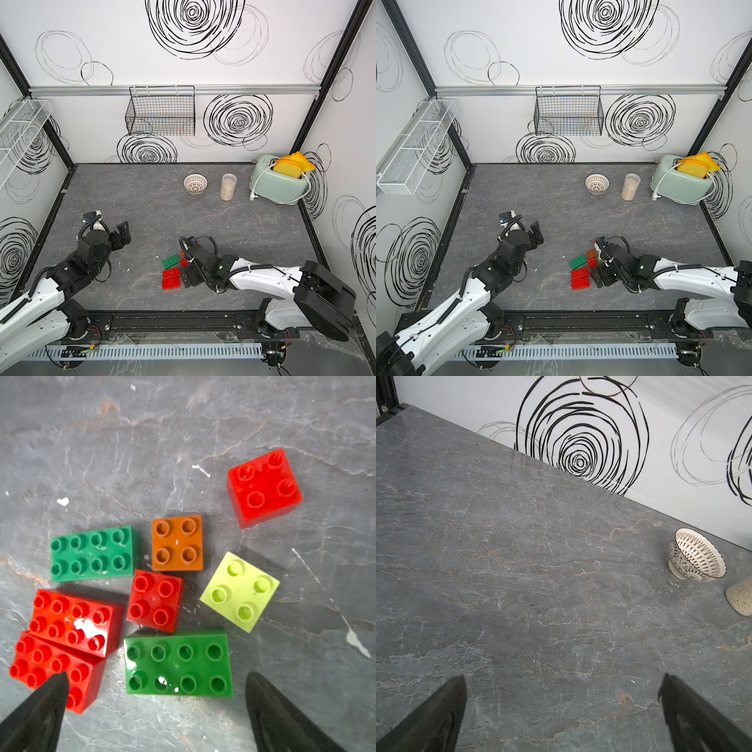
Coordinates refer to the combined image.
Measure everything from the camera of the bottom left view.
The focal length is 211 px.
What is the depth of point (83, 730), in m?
0.157
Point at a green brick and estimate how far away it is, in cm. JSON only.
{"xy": [178, 662], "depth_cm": 12.4}
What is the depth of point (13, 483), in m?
0.198
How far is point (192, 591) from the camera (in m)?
0.145
